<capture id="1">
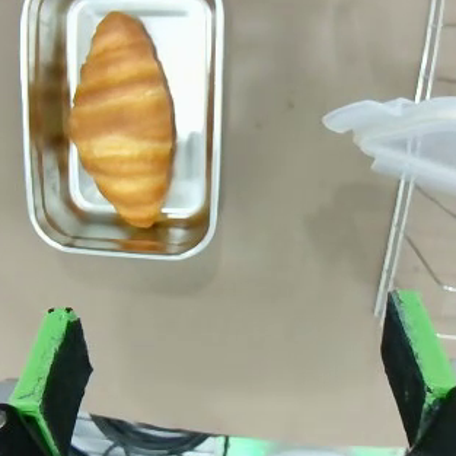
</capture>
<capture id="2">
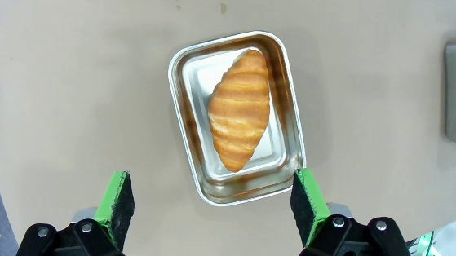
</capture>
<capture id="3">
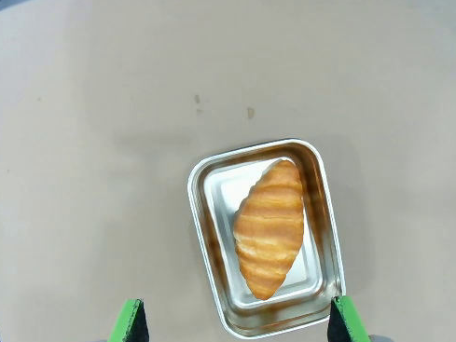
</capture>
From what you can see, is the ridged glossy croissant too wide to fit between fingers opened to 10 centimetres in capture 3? nope
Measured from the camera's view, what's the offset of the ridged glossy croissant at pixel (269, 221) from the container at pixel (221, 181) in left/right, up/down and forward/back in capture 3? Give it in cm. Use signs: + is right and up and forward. (4.6, -4.1, -3.5)
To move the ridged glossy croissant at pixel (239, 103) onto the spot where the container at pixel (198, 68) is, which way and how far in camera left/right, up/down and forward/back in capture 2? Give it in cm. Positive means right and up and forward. (-4.6, 4.1, 3.5)
